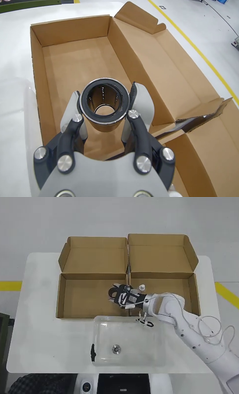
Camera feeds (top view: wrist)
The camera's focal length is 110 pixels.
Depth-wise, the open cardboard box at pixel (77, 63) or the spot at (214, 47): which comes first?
The open cardboard box at pixel (77, 63)
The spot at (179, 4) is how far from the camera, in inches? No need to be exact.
86 inches
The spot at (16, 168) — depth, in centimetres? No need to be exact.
17 centimetres
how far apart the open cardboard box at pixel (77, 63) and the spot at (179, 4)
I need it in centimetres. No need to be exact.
311 centimetres
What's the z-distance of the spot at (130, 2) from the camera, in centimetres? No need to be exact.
27 centimetres
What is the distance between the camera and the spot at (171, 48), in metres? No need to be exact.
0.39 metres
